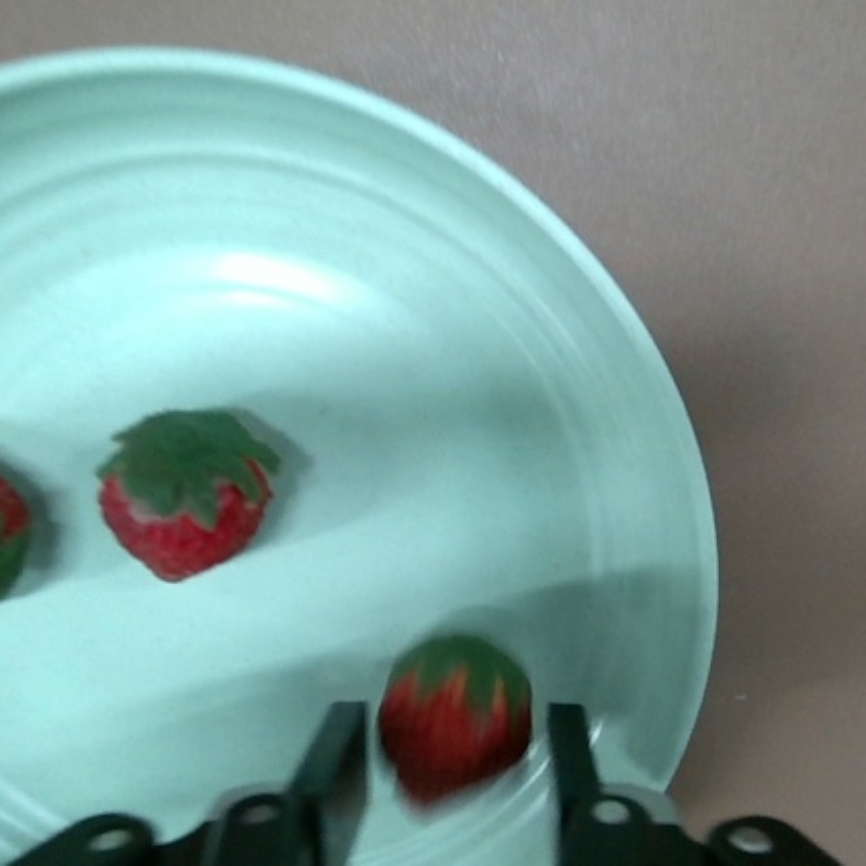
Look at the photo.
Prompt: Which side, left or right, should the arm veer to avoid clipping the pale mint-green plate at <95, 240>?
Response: right

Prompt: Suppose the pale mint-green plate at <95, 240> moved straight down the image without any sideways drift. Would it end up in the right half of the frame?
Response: no

